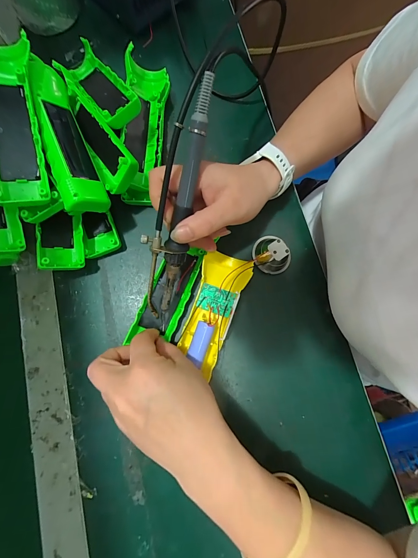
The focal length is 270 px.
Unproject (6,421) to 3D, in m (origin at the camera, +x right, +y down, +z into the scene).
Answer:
(-0.368, 0.256, 0.497)

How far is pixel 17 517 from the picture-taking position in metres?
0.42

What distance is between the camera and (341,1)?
0.52m

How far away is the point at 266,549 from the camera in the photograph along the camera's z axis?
0.601 feet

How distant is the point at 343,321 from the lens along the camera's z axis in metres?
0.26

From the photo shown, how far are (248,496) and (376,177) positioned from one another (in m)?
0.25

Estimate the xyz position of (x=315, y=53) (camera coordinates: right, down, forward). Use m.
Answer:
(0.262, -0.556, 0.621)

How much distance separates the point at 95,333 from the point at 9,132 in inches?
8.22

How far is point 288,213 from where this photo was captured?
313 mm

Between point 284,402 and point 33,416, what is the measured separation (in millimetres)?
256

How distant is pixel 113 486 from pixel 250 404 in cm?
15.3

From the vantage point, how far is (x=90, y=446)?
0.28m

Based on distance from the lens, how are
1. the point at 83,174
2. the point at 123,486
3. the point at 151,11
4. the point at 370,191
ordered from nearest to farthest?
the point at 370,191 → the point at 83,174 → the point at 123,486 → the point at 151,11

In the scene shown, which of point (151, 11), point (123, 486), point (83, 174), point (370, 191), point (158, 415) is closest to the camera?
point (158, 415)

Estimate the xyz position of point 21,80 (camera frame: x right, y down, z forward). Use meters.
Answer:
(-0.175, -0.186, 0.234)

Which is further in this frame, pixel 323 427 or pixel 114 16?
pixel 114 16

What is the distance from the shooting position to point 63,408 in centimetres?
28.0

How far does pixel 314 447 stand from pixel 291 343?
10.2 centimetres

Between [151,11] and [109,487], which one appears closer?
[109,487]

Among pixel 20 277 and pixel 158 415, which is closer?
pixel 158 415

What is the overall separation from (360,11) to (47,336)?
2.877 feet

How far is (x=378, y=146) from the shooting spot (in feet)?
0.69

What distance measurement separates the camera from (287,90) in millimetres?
685
